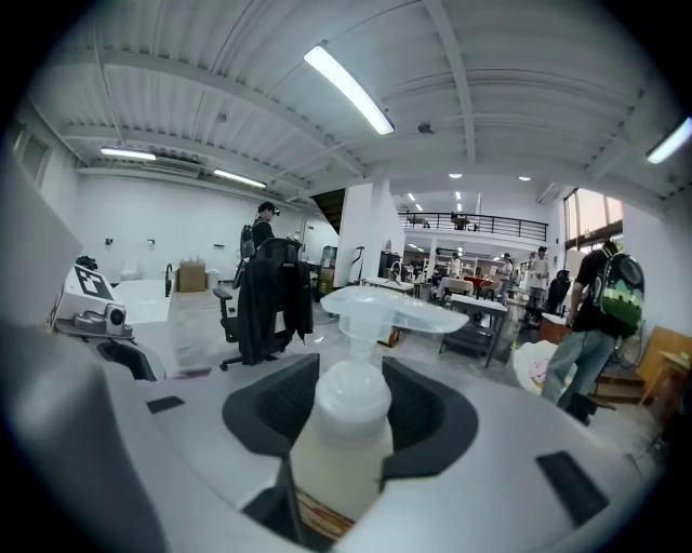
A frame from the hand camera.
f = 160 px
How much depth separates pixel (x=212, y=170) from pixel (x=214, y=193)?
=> 59 cm
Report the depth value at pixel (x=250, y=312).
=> 90 cm
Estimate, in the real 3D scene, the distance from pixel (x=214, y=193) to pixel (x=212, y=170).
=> 76 cm
